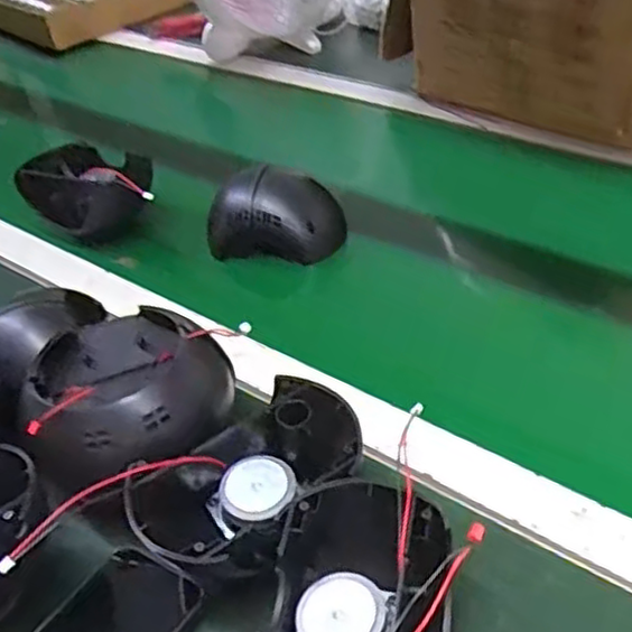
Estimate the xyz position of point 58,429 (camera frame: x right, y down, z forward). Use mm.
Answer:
(-143, 65, 445)

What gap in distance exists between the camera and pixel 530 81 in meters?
0.847

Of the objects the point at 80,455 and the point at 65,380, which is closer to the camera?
the point at 80,455

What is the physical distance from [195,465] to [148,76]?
1.101 m

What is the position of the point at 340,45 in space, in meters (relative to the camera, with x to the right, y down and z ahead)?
(0.040, -0.414, 1.203)

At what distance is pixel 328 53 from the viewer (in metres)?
1.214

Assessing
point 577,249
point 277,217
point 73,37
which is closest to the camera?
point 277,217

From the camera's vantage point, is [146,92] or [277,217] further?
[146,92]

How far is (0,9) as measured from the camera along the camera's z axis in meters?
1.371

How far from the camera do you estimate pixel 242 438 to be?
18.58 inches

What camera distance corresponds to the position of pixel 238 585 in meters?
0.425

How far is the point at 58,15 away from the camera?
1243 millimetres

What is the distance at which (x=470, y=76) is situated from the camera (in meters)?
0.902

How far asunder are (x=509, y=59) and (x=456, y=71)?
0.258 feet

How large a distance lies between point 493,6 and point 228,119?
0.749 metres

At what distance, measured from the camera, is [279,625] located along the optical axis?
0.384 metres

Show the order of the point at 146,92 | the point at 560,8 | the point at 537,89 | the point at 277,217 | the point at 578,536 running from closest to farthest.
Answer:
the point at 578,536
the point at 277,217
the point at 560,8
the point at 537,89
the point at 146,92

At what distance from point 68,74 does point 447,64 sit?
713 millimetres

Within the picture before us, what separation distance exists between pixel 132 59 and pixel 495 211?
2.344 ft

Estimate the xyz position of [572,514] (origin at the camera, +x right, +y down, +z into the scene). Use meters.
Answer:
(0.153, 0.119, 0.441)

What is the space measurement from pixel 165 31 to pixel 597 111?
2.458 ft

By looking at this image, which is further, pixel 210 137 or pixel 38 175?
pixel 210 137

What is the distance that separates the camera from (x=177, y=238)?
831 mm
